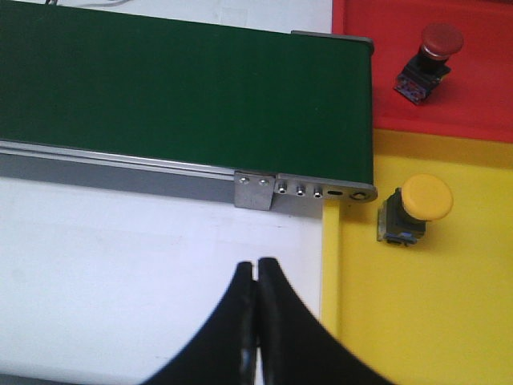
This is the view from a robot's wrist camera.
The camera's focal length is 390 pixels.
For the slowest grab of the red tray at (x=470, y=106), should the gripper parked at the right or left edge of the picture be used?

Left.

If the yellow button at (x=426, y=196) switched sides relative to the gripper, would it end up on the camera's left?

Yes.

